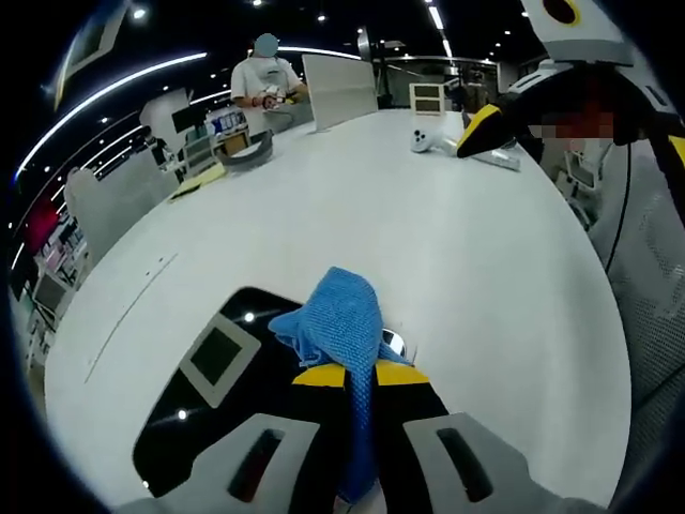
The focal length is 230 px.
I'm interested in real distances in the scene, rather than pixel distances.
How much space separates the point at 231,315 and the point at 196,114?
4161 mm

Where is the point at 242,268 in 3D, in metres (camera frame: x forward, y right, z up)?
(0.224, -0.122, -0.006)

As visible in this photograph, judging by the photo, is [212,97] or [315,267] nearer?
[315,267]

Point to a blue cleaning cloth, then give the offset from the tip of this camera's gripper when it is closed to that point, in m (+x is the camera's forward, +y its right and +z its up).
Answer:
(336, 317), offset (-0.006, -0.007, 0.021)

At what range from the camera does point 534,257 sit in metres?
0.17

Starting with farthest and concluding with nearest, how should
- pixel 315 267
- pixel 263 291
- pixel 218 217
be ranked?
1. pixel 218 217
2. pixel 315 267
3. pixel 263 291

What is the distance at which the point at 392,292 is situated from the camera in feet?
0.57

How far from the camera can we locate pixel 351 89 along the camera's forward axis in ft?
3.06

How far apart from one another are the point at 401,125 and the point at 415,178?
543mm

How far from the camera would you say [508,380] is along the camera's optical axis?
0.10 meters

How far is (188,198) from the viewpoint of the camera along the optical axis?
0.51 metres

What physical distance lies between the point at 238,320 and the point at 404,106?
2.06 meters

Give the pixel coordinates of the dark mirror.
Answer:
(209, 391)

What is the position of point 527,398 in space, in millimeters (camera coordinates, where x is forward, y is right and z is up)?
(90, 107, -85)

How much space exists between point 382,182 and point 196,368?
32.9cm

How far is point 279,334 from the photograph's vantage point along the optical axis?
0.14 meters

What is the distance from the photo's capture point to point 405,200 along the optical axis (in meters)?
0.28

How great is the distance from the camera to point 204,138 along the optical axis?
2.08m

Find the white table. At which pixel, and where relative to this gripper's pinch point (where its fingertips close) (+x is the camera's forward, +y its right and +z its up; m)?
(407, 225), offset (0.111, 0.058, 0.090)

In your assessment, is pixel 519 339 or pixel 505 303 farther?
pixel 505 303
